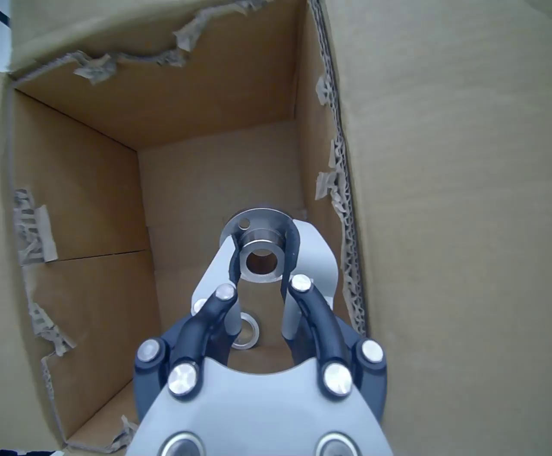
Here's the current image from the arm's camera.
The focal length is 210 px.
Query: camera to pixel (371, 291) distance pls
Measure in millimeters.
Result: 97mm from the camera.
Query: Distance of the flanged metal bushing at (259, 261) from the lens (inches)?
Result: The camera is 5.0in from the flanged metal bushing at (259, 261).
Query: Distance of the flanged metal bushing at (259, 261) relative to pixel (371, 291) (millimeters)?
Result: Around 64mm, point to point.
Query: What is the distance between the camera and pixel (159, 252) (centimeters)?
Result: Roughly 28.7cm from the viewpoint.
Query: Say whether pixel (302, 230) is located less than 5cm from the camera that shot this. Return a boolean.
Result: False
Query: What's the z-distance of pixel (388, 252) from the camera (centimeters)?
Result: 9.2cm, roughly.
